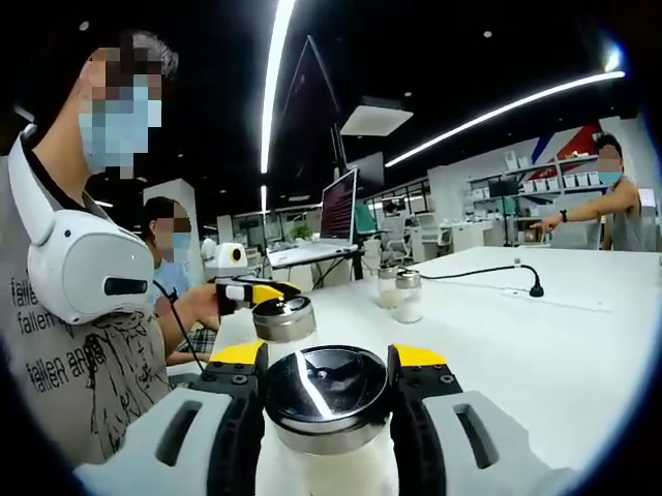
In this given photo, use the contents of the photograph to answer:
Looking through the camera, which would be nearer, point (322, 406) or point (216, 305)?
point (322, 406)

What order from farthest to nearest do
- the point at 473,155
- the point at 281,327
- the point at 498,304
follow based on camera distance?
the point at 473,155
the point at 498,304
the point at 281,327

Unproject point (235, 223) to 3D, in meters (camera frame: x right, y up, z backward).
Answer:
(-2.368, 0.593, -5.166)

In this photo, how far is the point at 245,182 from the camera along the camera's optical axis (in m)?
5.148

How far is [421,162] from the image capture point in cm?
486.0

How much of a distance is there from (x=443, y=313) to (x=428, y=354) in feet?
1.167

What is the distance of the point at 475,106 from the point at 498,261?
3621mm

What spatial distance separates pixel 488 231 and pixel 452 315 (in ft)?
12.027

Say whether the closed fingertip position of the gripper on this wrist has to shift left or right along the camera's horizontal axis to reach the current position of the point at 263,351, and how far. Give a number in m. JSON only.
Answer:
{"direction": "left", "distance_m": 0.040}

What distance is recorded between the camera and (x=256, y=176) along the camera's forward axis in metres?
5.159

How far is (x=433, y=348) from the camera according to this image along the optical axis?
26.2cm

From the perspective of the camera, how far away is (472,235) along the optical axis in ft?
9.359

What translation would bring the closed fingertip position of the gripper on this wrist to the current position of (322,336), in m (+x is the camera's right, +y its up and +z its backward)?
(-0.023, -0.106, -0.243)

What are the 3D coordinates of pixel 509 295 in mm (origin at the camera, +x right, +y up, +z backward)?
(392, -104, -344)

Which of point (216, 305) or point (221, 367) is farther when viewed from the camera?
point (216, 305)

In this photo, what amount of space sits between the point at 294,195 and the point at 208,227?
2.404 m

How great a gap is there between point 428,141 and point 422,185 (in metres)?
1.797

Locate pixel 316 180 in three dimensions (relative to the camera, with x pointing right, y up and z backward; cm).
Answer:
(-31.5, 165.8, -523.6)

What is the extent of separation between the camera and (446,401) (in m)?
0.044

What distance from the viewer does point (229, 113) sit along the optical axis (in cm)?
247.4

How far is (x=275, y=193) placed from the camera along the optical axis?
5.224 m

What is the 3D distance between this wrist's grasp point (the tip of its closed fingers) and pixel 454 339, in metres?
0.242

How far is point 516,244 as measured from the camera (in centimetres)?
344.8

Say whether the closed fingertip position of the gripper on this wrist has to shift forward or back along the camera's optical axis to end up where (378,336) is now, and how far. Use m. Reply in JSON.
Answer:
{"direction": "forward", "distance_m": 0.210}

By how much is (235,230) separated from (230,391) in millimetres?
5643

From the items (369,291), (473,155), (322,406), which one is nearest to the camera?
(322,406)

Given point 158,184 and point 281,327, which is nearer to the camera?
point 281,327
